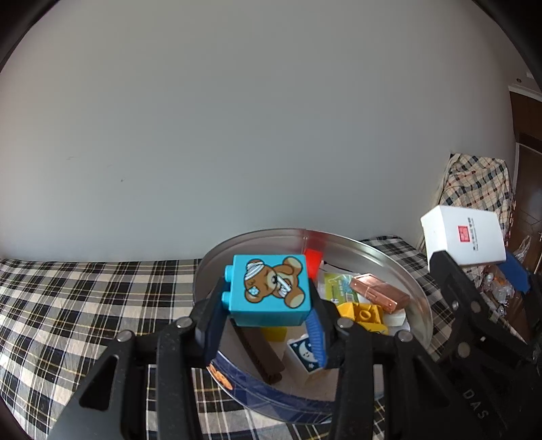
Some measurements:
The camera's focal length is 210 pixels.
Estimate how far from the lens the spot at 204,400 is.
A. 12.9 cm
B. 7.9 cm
A
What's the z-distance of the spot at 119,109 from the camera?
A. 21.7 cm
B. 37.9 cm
A
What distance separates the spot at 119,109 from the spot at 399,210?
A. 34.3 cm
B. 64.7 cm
B
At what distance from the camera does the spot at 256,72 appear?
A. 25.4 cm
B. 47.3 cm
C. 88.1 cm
A
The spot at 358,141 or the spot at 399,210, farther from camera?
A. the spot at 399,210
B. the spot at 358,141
A
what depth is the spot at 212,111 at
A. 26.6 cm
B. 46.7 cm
A
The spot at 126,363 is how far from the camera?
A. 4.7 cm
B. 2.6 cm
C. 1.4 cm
A
